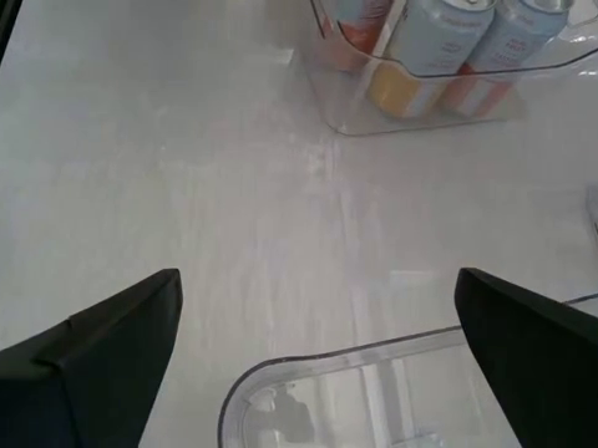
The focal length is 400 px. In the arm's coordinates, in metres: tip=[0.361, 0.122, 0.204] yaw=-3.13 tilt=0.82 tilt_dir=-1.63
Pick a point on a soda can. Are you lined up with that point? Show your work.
Soda can: pixel (441, 26)
Where the gripper would land if it went straight down: (279, 373)
Gap right in the picture: about 0.113 m
Gap up in the picture: about 0.236 m
Picture right, in the arm's axes = (cos(yaw), sin(yaw)) = (cos(-3.13), sin(-3.13)) = (-1.000, -0.012)
Picture up, in the arm's axes = (-sin(yaw), cos(yaw)) = (0.012, -1.000)
Move = gap right * picture right + gap up * picture up = 0.113 * (-1.000, -0.012) + 0.236 * (0.012, -1.000) = (-0.110, -0.237) m
Target = tip + move = (0.361, 0.122) + (-0.110, -0.237) = (0.251, -0.115) m
Length of the move = sqrt((-0.110)^2 + (-0.237)^2) = 0.261 m
Lined up (within 0.02 m)? 0.261 >= 0.02, so no
